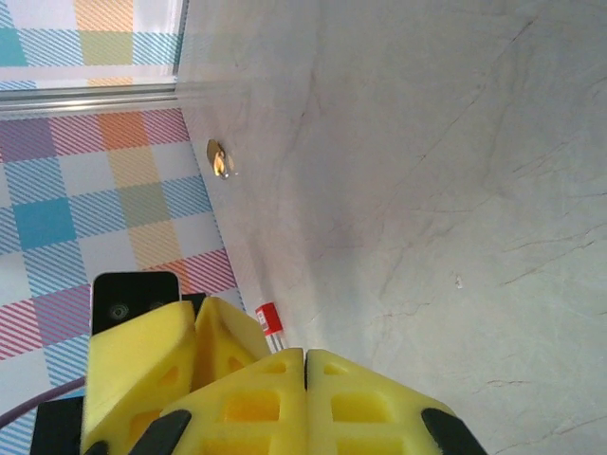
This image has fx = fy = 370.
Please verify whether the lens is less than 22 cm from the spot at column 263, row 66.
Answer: Nope.
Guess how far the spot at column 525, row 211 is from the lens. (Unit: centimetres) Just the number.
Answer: 20.8
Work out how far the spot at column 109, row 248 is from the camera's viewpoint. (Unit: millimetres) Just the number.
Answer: 712
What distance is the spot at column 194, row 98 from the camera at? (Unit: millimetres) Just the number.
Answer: 691
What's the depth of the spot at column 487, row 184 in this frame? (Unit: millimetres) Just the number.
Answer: 224
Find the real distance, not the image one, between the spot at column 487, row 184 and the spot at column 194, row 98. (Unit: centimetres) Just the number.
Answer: 60.0
